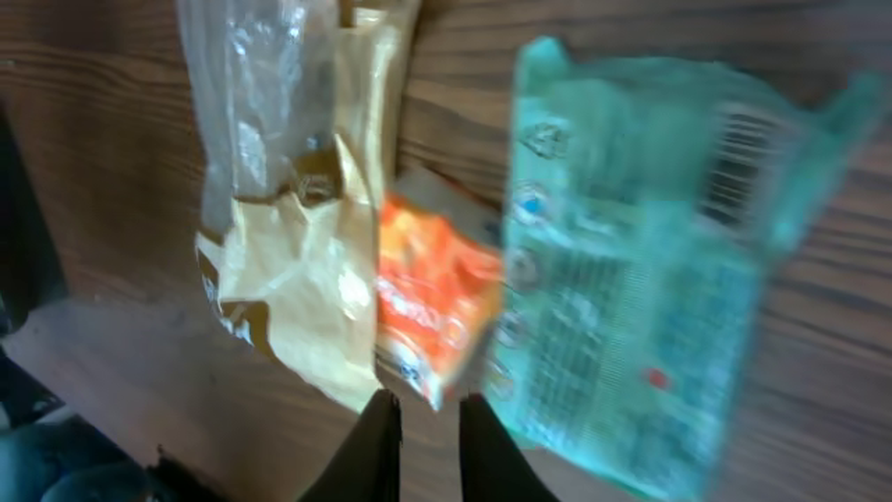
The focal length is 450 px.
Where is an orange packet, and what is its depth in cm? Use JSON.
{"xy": [438, 285], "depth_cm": 14.6}
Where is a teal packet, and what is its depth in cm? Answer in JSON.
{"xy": [676, 173], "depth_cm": 10.5}
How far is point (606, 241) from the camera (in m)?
0.12
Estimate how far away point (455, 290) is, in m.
0.14
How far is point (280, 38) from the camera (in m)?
0.13
